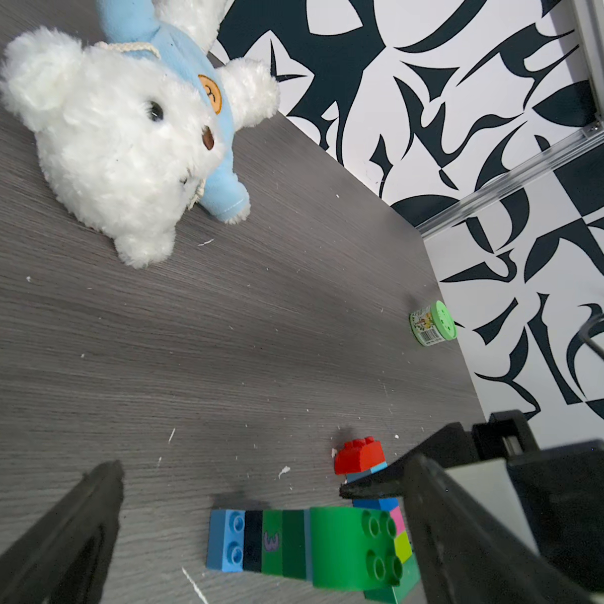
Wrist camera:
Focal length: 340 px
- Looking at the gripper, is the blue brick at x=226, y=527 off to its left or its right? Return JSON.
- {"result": "left"}
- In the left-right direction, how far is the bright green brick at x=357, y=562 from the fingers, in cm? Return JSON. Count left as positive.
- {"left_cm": -4.7}
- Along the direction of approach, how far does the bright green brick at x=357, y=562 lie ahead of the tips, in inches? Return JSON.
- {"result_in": 1.1}
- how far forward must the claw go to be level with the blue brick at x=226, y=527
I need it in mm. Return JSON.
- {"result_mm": 69}
